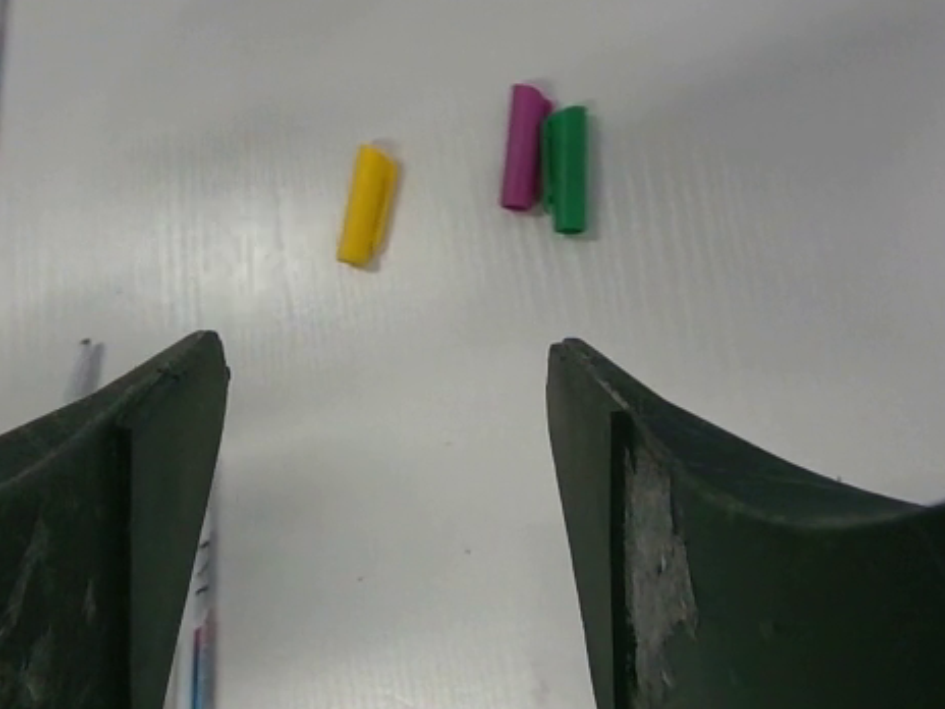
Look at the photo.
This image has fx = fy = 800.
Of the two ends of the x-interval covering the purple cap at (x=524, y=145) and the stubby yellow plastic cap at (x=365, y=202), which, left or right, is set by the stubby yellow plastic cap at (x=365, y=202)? Left
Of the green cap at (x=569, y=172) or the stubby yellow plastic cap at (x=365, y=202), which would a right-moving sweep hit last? The green cap
